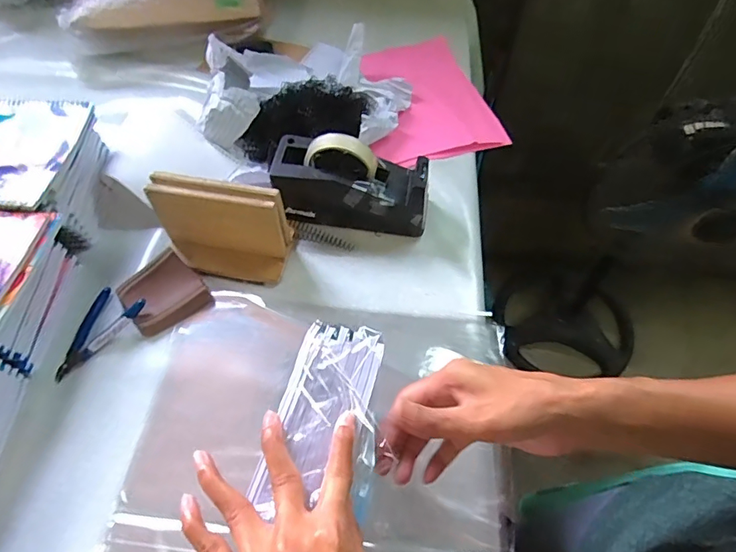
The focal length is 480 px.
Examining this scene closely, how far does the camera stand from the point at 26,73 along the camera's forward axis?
0.841 metres

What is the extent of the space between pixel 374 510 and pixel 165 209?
0.417 metres

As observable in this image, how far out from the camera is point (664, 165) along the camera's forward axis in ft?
2.772

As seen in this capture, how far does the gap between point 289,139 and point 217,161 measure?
14.5 centimetres

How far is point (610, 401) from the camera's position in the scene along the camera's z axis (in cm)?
29.7

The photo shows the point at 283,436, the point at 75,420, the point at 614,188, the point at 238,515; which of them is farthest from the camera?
the point at 614,188

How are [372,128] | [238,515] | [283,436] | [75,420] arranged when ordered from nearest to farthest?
[238,515], [283,436], [75,420], [372,128]

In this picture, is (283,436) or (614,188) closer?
(283,436)

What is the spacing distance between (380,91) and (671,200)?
55.8 centimetres

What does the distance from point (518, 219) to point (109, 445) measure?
1384 mm

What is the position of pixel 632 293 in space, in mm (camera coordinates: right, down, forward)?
(822, 55, 1495)

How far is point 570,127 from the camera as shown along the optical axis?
4.661ft

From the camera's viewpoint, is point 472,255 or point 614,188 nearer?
point 472,255

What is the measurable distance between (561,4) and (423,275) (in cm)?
93.5

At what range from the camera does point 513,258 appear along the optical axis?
1.618m

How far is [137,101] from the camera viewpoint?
83.0 cm

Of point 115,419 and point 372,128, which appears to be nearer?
point 115,419

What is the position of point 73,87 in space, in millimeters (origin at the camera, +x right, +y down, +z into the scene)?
(-510, -326, 834)

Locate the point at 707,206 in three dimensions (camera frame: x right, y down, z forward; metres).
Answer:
(0.608, -0.125, 0.862)

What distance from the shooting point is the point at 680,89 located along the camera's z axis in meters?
1.199

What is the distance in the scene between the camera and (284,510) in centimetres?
28.1

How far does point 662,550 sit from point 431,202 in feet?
1.575

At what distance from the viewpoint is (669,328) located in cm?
148.6
